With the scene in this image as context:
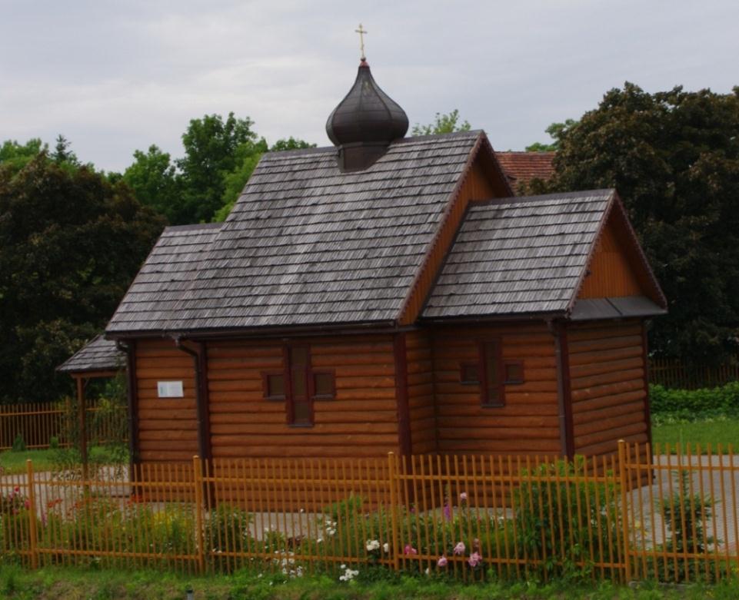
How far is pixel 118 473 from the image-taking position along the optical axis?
2480 cm

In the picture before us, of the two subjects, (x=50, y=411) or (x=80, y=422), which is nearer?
(x=80, y=422)

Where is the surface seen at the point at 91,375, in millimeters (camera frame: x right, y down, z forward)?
(-5410, 1465, 26578)

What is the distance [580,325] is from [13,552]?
8993 mm

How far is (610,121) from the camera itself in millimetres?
36844

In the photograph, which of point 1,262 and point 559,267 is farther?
point 1,262

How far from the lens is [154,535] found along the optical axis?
17.3 meters

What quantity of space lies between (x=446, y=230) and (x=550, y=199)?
5.71 ft

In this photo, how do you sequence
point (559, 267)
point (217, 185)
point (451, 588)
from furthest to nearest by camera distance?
point (217, 185)
point (559, 267)
point (451, 588)

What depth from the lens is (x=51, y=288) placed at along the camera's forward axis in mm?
40500

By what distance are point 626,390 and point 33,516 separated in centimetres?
983

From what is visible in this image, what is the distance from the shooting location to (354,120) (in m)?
23.8

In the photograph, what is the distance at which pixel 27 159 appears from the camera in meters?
75.4

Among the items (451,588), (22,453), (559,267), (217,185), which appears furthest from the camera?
(217,185)

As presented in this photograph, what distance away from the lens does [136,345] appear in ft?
79.7

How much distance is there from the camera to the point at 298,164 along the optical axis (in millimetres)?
24609

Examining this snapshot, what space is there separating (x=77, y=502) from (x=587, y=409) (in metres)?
7.83

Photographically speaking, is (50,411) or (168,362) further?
(50,411)

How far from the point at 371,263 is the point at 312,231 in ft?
5.83

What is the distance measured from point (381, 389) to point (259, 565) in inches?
197

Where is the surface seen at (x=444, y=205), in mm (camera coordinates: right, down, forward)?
(1195, -1500, 21688)

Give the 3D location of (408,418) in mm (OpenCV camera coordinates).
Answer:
(593, 1792, 20688)

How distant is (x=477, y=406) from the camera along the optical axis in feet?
69.4
